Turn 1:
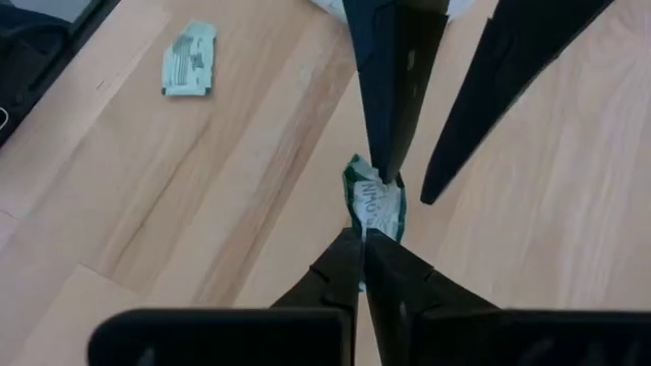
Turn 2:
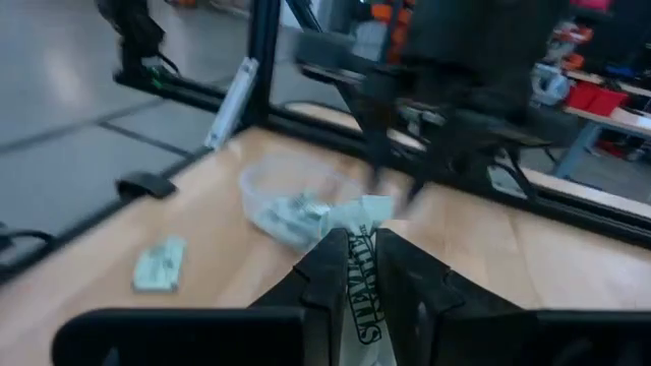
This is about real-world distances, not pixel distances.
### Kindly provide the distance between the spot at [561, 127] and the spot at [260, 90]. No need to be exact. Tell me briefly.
That's roughly 17 inches.

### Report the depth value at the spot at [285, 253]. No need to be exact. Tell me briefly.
I'd say 12 inches.

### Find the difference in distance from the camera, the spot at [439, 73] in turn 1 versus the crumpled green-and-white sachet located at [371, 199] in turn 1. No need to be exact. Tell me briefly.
I'd say 5 inches.

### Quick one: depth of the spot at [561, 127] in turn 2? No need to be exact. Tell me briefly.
Its depth is about 7 inches.

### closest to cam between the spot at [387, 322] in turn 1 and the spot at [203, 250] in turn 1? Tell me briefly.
The spot at [387, 322] in turn 1 is closer.

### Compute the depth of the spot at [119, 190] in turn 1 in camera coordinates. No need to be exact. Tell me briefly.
8 inches or so.

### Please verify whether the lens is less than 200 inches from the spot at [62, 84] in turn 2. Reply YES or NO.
YES

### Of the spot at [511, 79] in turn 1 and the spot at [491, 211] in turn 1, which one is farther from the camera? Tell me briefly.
The spot at [491, 211] in turn 1 is more distant.

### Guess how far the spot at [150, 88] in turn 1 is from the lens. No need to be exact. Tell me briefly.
I'd estimate 9 inches.

